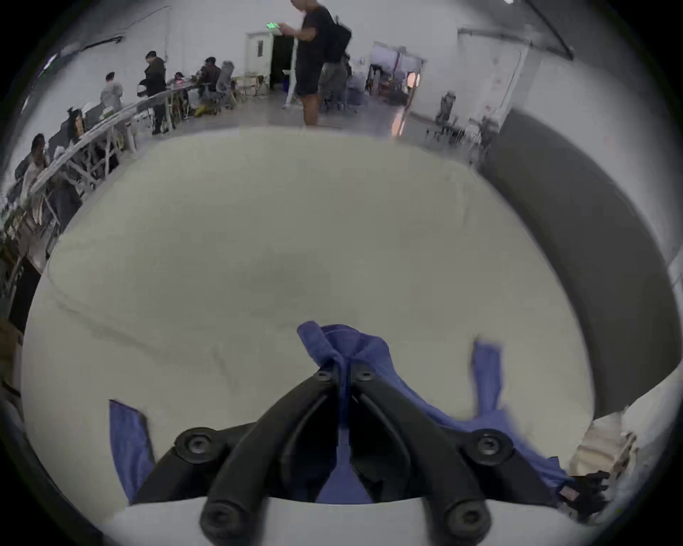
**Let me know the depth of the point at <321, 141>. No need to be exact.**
Around 70 cm

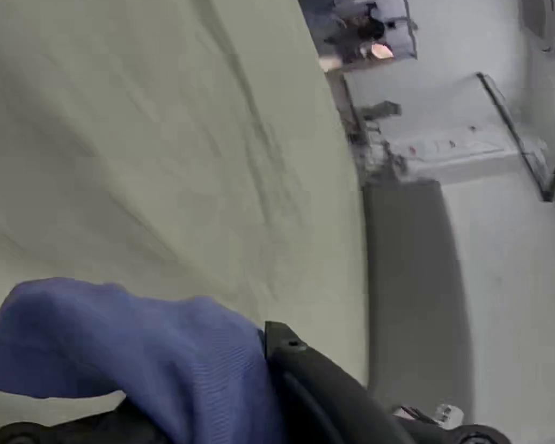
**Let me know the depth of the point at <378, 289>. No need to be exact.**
Around 146 cm

